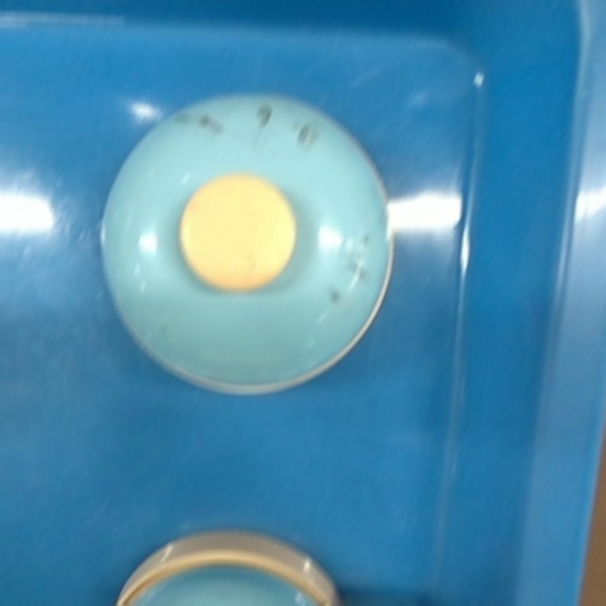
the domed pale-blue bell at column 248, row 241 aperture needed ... 56 mm.
